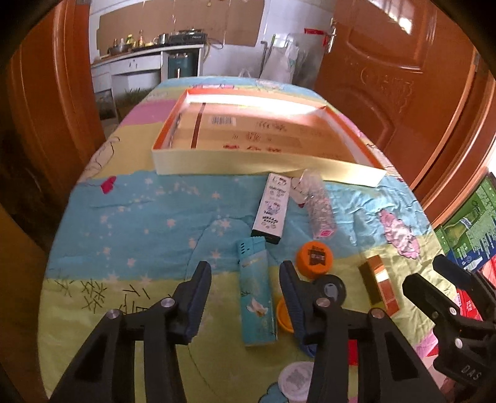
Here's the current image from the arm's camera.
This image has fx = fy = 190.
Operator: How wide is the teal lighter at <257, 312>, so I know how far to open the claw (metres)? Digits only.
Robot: 0.021
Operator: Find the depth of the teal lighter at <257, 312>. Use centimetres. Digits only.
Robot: 11.4
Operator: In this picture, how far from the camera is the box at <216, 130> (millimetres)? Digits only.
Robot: 246
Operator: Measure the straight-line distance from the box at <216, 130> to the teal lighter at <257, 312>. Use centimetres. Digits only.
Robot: 23.2
